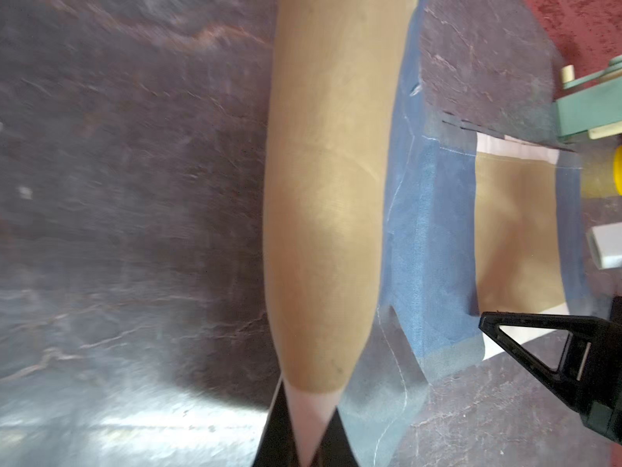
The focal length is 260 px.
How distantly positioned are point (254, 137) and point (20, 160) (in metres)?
0.12

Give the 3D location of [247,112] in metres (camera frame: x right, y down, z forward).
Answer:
(-0.042, -0.074, 0.169)

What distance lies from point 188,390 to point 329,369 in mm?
107

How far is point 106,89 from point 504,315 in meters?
0.34

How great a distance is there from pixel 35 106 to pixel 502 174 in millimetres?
406

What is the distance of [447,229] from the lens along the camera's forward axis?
25.3 centimetres

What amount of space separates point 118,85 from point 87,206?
0.204 feet

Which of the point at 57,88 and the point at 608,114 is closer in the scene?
the point at 57,88

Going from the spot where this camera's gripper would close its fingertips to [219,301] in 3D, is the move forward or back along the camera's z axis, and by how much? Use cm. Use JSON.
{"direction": "forward", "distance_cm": 6.5}

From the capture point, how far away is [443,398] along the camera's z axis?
263 millimetres

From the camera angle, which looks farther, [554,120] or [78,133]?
[554,120]

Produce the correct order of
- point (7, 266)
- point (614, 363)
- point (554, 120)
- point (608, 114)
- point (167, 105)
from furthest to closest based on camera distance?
point (554, 120), point (608, 114), point (614, 363), point (167, 105), point (7, 266)

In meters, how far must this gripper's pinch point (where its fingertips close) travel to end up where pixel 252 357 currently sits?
0.09

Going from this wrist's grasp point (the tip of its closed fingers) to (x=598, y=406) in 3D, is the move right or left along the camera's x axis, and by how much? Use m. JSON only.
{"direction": "right", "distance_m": 0.205}

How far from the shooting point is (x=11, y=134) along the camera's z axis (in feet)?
0.38

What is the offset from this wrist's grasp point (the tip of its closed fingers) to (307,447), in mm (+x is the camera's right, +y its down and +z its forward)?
(1, -3, -34)

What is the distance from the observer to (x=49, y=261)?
123mm

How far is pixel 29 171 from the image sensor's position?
0.12 meters

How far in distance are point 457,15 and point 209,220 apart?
32.5cm

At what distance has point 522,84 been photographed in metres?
0.34

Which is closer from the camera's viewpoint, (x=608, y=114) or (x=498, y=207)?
(x=498, y=207)

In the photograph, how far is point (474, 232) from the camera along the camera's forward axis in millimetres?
277

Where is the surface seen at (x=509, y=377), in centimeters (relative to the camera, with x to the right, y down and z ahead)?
(24.0, 16.3, 32.4)

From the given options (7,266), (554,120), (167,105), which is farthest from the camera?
(554,120)

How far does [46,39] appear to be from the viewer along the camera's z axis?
12.2 centimetres

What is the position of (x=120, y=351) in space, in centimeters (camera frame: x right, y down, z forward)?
(-10.1, 5.8, 13.6)

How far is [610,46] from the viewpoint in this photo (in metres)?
0.39
